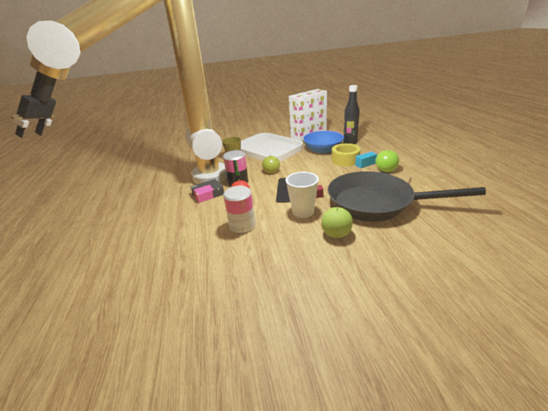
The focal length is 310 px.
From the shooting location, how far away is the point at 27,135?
1.795m

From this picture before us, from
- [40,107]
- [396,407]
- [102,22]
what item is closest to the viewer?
[396,407]

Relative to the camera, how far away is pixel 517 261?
66.9 cm

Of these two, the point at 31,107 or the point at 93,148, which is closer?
the point at 31,107

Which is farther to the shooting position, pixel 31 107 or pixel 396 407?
pixel 31 107

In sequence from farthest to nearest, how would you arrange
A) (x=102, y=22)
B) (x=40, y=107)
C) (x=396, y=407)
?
(x=40, y=107), (x=102, y=22), (x=396, y=407)

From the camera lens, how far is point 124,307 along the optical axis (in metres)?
0.646

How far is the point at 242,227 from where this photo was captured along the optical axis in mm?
817

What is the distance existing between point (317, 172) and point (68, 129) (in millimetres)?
1600

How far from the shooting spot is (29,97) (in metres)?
0.769

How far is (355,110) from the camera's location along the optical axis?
1.221 metres

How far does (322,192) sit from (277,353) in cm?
52.9

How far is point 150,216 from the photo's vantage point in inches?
37.01

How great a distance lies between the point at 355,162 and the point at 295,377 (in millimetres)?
808

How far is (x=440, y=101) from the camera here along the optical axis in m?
1.726

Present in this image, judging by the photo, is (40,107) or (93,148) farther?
(93,148)

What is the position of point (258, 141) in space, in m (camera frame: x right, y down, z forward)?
(-0.071, -0.294, 1.410)

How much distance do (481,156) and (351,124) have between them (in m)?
0.479

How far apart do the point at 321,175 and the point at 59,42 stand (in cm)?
81.0

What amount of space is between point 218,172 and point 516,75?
7.408 ft

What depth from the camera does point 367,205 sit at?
0.893 metres

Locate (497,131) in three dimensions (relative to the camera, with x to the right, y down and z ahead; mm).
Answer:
(941, -310, 1292)

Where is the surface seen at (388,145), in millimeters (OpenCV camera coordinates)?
(471, -246, 1260)
